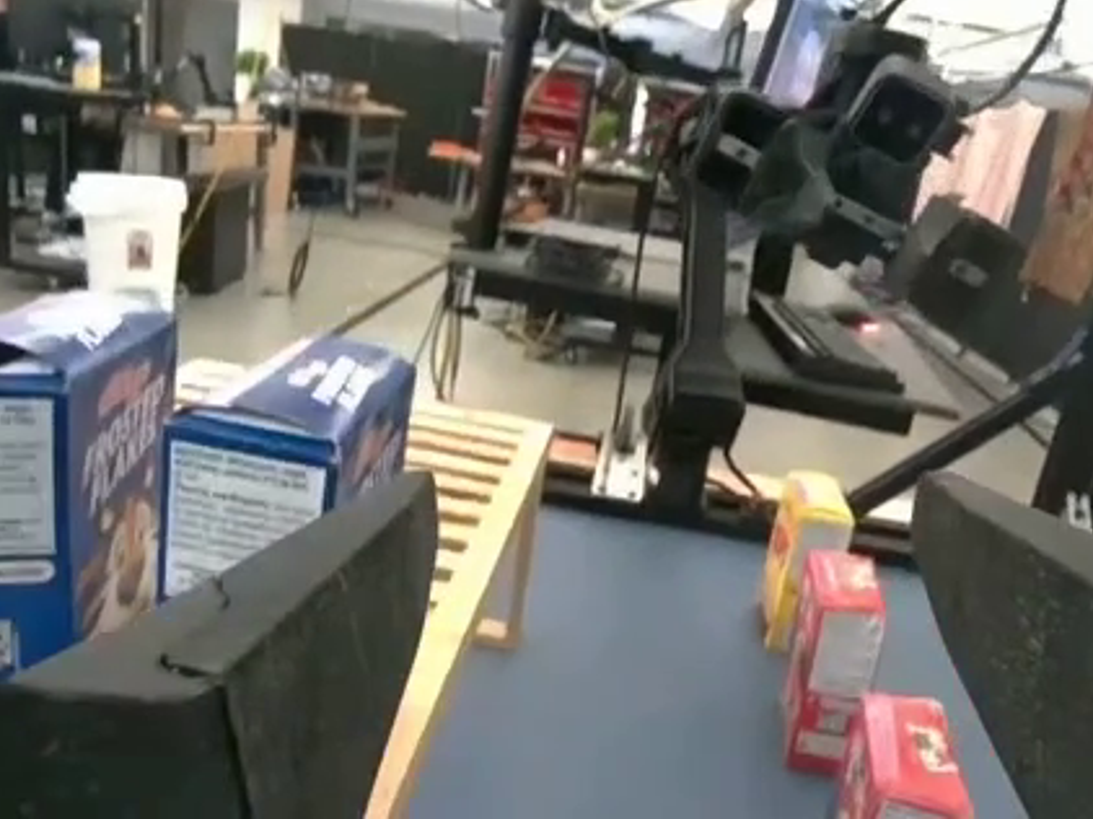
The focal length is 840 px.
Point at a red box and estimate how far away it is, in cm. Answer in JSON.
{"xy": [835, 641], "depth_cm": 50.3}
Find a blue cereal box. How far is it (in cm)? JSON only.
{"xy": [29, 405], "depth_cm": 19.8}
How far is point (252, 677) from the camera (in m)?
0.06
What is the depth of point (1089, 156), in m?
4.57
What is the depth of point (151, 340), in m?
0.25
